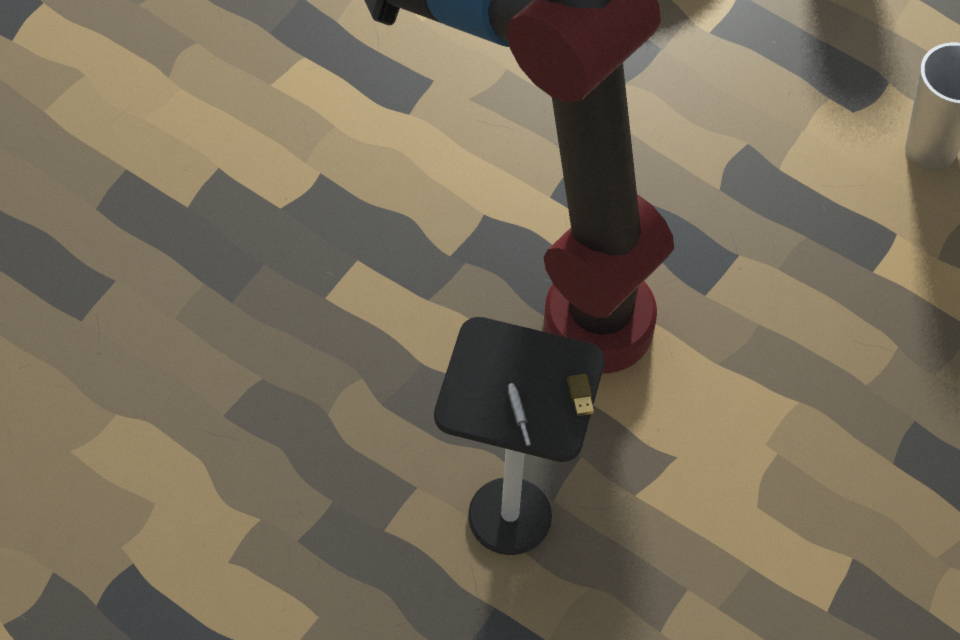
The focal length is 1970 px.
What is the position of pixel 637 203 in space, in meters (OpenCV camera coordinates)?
(0.122, -0.091, 1.531)

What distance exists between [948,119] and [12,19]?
2.829 feet

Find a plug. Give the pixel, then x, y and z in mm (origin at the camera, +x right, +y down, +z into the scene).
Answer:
[580,394], at (71, 53, 1392)

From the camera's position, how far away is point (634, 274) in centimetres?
155.8

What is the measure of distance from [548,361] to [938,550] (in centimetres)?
39.6

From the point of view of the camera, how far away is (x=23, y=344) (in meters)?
1.667

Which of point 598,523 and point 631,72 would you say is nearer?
point 598,523

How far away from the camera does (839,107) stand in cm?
181.3

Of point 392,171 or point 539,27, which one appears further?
point 392,171

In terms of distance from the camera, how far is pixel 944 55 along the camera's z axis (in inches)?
67.59

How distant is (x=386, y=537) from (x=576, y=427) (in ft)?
0.859

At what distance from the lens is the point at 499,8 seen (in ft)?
4.502

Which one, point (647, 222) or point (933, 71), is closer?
point (647, 222)

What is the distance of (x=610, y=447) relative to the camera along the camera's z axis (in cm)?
162.8

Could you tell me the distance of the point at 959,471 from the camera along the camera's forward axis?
5.326 feet

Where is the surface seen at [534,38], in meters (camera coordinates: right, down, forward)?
(0.037, -0.189, 1.324)

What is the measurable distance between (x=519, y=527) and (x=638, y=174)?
0.369m

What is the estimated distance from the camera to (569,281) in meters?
1.577
